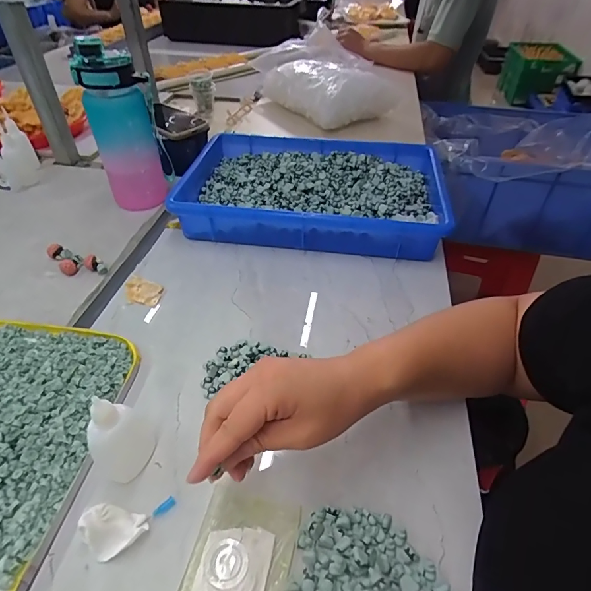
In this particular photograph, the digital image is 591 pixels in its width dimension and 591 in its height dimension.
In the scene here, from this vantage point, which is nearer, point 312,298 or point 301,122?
point 312,298

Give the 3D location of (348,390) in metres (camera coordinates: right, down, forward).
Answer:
(0.036, 0.063, 0.268)

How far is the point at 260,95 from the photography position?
3.374 feet

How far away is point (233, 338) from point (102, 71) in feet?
1.235

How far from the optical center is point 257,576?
27.2 cm

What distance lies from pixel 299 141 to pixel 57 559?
618 mm

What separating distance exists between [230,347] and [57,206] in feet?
1.343

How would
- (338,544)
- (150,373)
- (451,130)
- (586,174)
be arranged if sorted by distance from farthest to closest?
(451,130) > (586,174) > (150,373) > (338,544)

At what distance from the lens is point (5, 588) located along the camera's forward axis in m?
0.270

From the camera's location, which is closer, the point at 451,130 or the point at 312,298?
the point at 312,298

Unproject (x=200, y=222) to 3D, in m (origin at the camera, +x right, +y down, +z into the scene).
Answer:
(-0.127, -0.097, 0.532)

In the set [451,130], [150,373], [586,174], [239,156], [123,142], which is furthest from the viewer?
[451,130]

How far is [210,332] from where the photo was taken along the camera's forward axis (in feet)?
1.463

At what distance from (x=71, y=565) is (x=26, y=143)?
0.682m

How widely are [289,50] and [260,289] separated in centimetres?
87.9

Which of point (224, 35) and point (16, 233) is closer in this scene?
point (16, 233)

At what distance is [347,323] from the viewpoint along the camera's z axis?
0.452 m

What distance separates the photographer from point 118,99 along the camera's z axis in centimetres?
52.0

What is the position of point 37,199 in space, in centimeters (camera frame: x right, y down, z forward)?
(-41.4, -15.4, 64.4)

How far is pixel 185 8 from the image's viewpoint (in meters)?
1.441

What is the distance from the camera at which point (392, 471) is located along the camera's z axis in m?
0.332

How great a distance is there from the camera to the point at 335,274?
51.6 cm

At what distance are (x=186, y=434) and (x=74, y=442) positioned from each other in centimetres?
8.8
